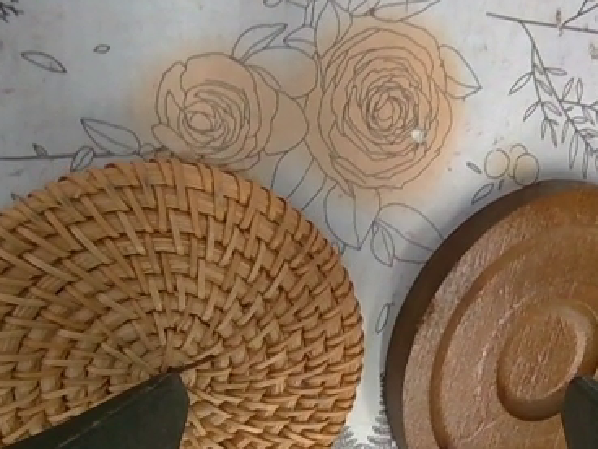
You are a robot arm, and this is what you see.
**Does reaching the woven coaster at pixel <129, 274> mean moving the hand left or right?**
left

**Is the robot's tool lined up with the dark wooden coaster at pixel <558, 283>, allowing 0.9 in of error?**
no

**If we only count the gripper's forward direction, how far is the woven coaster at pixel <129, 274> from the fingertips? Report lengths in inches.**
roughly 0.6 in

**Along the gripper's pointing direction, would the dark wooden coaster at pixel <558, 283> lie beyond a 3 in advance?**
no

